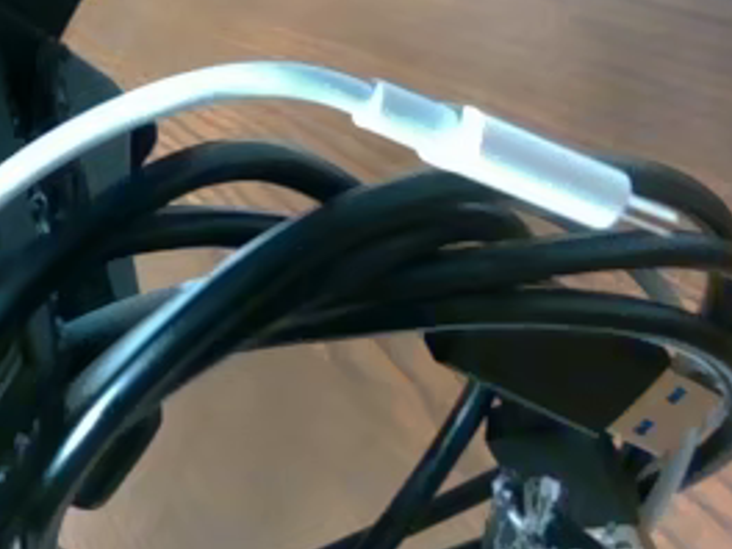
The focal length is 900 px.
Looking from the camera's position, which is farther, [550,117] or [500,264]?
[550,117]

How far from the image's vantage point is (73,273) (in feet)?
0.315

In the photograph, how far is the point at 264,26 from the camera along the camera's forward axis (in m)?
0.589

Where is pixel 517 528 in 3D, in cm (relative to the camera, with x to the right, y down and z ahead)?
(1.4, 2.4, 9.0)

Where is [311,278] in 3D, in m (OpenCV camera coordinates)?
(-0.006, 0.000, 0.091)

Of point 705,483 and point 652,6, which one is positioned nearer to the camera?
point 705,483

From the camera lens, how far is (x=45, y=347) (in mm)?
94

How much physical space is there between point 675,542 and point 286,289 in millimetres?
228

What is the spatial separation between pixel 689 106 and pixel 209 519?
26.4cm

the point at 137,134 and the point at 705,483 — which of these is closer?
the point at 137,134

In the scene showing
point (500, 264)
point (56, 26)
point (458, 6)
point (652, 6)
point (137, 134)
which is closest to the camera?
point (500, 264)

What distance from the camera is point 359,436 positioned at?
0.379m

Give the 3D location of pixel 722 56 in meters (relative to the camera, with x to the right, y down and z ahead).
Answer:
(0.126, -0.079, 0.351)

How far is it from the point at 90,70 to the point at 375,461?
0.251 meters

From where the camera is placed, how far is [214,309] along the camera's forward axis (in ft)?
0.297

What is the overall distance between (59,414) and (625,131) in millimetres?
307

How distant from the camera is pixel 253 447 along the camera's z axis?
16.32 inches

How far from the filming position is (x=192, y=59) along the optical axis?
63.9cm

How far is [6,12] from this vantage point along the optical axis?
136mm

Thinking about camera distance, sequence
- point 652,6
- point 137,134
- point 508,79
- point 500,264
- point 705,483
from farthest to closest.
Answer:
point 508,79, point 652,6, point 705,483, point 137,134, point 500,264

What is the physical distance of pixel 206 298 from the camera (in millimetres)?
91

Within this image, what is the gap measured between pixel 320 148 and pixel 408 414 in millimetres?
178

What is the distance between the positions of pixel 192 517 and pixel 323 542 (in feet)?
0.279
